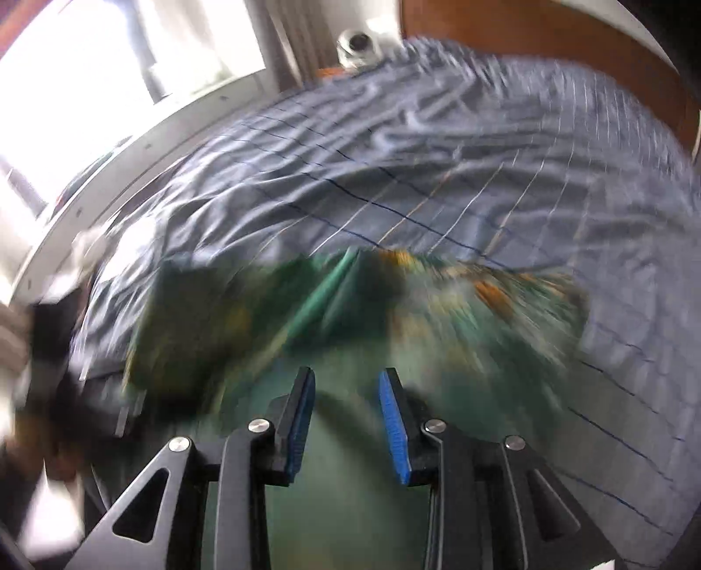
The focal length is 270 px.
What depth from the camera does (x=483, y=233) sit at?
0.952 ft

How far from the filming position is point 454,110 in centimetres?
49.0

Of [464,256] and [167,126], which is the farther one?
[167,126]

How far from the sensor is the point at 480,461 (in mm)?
61

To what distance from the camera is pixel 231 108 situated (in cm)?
139.8

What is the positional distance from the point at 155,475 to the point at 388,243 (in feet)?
0.970

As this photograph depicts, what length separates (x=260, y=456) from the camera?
66mm

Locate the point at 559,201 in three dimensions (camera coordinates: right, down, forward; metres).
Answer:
(0.328, -0.152, 0.293)

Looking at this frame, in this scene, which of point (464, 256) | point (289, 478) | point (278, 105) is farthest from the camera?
point (278, 105)

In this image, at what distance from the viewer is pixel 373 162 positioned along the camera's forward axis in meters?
0.366

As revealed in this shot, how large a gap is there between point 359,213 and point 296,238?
0.085 meters

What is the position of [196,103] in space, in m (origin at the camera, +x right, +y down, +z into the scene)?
(-0.965, -1.305, 1.218)

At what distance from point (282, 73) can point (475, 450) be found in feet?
7.487

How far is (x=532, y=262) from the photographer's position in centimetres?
25.9

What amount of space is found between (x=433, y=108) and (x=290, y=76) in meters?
1.699

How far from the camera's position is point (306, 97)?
0.651 meters

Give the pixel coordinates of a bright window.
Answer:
(88, 65)

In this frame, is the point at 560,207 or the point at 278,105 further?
the point at 278,105
